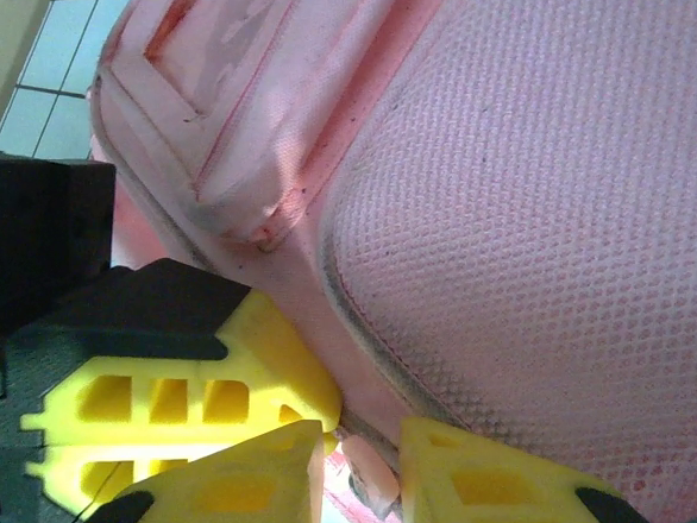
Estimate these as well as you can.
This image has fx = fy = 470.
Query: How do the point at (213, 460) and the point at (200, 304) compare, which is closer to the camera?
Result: The point at (213, 460) is closer.
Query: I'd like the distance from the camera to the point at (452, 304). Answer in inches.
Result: Somewhere near 3.7 inches.
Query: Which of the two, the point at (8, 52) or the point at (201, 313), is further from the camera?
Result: The point at (8, 52) is the farther one.
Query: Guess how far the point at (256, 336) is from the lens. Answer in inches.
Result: It's roughly 4.0 inches from the lens.
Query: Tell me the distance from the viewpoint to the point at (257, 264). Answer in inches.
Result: Estimated at 5.3 inches.
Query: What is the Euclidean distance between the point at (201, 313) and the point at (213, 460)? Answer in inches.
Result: About 1.5 inches apart.
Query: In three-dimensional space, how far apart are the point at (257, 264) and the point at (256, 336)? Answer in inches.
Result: Around 1.4 inches, point to point.
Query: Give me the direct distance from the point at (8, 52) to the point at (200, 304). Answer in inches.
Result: About 24.7 inches.
